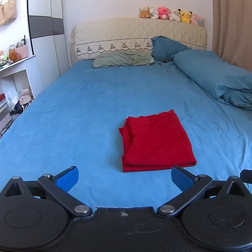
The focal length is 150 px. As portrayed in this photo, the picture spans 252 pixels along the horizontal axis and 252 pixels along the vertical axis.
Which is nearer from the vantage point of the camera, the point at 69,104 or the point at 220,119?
the point at 220,119

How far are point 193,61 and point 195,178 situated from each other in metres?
1.134

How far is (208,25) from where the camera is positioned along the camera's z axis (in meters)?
1.346

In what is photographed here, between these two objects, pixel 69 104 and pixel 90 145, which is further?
pixel 69 104

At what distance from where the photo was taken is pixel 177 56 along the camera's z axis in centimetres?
124.2

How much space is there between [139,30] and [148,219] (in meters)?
1.929

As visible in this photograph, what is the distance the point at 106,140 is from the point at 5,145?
1.542 feet

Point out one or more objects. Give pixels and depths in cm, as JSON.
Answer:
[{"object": "rolled blue duvet", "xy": [221, 79], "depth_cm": 68.9}, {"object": "blue bed sheet", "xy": [87, 108], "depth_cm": 69.0}, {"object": "red garment", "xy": [157, 140], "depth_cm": 46.4}]

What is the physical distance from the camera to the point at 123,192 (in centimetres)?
33.2

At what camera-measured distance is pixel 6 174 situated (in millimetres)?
350

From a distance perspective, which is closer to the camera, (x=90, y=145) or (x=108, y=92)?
(x=90, y=145)

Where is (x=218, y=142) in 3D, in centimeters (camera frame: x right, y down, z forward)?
(34.8, 5.7, 46.0)

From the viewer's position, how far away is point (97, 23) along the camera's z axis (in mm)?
1460

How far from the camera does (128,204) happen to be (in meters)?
0.305

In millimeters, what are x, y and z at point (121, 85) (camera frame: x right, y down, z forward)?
(-33, -272, 940)

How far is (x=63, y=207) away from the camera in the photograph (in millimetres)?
60

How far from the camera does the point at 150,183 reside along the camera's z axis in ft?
1.152

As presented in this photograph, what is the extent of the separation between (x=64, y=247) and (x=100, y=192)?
32.6cm
